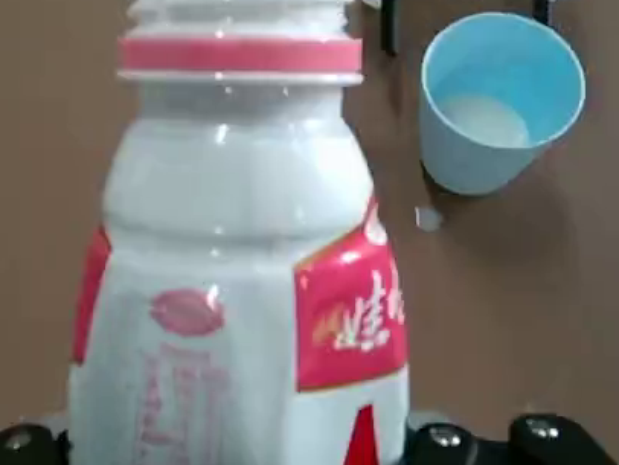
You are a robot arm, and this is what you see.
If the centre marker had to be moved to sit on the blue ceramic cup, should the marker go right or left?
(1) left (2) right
2
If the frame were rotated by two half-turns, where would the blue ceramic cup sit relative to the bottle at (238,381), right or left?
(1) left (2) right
2
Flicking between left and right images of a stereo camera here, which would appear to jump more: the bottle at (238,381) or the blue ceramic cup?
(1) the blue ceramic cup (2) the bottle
2
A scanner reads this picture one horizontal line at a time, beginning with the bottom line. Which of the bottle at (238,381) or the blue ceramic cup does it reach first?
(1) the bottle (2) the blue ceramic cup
1
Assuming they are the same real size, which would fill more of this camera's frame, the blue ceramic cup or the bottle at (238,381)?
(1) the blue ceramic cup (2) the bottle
2
